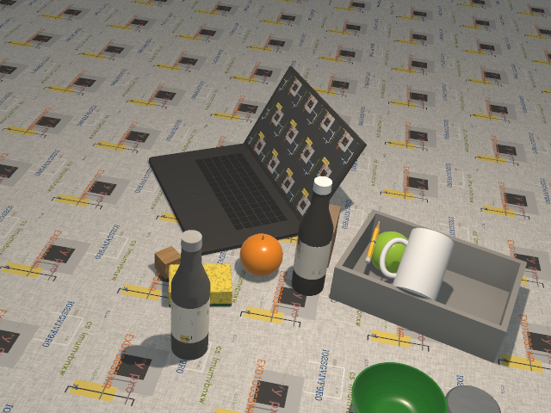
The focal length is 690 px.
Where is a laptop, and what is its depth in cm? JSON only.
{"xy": [261, 170], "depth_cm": 154.8}
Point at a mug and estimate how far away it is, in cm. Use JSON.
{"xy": [420, 261], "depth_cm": 117.5}
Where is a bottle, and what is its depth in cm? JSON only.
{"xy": [190, 301], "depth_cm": 103.3}
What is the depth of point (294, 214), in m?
1.43
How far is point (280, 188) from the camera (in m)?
1.48
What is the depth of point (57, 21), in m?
2.15
